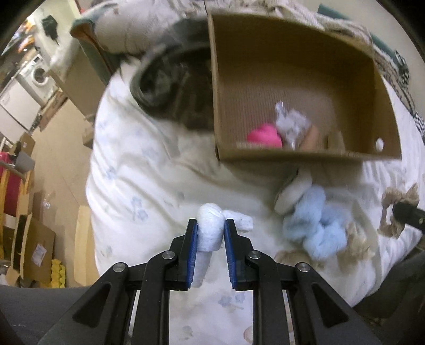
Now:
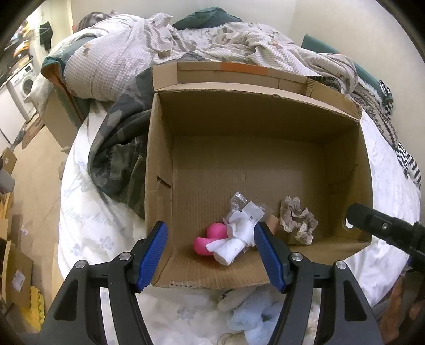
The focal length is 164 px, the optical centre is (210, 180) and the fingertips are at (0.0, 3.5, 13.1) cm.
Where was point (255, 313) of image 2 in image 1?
[317, 208]
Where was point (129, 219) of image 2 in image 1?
[174, 133]
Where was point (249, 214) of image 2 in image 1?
[293, 120]
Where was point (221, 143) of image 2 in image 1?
[260, 68]
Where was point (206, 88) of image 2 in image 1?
[251, 14]
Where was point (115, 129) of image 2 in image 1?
[160, 56]
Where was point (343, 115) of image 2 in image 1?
[359, 49]
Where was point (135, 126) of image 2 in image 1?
[179, 55]
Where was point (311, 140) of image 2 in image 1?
[336, 74]
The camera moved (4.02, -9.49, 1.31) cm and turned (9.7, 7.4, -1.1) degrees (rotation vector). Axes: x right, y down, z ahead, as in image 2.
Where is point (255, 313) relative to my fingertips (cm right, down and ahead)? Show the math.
Same point in image 1: (317, 208)
Lens distortion: too large to triangulate
Depth by eye ≈ 13.6 cm
Right of the camera ≈ 5.1 cm
Down from the camera ≈ 15.1 cm
Offset = (right, down, depth) − fingertips = (5.1, 15.1, 13.6) − (0.0, 3.5, 13.1) = (5.1, 11.6, 0.5) cm
Between the fingers? no
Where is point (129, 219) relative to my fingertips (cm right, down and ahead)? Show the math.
Same point in image 1: (174, 133)
Lens distortion: too large to triangulate
Depth by eye ≈ 22.1 cm
Right of the camera ≈ -12.3 cm
Down from the camera ≈ 5.9 cm
Offset = (right, down, depth) − fingertips = (-12.3, 5.9, 22.1) − (0.0, 3.5, 13.1) = (-12.3, 2.4, 9.0) cm
Between the fingers? no
